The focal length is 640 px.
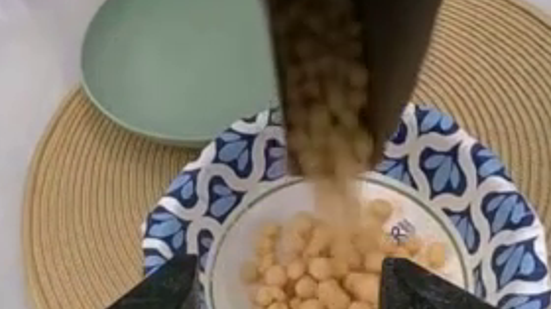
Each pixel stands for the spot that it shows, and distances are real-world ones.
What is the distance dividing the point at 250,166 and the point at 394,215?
0.083 m

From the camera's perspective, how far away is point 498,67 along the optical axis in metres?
0.424

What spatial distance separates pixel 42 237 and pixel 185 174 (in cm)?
11.1

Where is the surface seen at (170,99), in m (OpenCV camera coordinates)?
(-0.075, -0.038, 0.444)

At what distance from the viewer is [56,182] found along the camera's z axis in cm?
41.0

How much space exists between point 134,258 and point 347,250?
12.7 cm

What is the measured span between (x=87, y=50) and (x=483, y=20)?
0.281m

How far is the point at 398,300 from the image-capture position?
0.329 ft

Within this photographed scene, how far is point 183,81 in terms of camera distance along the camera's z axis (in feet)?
1.494

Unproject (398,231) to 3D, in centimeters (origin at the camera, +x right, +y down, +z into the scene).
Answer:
(6.2, 4.0, 33.0)

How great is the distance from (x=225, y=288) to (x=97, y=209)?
0.108 m

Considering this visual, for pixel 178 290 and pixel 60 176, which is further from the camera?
pixel 60 176

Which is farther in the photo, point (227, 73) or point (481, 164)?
point (227, 73)

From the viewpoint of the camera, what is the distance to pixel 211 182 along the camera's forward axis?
34.4cm

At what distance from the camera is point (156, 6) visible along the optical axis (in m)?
0.509

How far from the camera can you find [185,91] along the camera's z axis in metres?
0.447

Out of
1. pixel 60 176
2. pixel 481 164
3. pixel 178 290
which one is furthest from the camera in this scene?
pixel 60 176

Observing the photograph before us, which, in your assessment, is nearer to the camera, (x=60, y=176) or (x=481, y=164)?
(x=481, y=164)

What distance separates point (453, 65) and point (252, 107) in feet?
0.443

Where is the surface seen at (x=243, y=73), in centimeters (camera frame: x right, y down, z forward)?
(-2.4, -5.6, 44.8)

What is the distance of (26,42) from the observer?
524 millimetres

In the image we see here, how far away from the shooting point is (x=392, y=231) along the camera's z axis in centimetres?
33.9

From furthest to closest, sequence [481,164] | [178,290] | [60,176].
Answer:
[60,176]
[481,164]
[178,290]
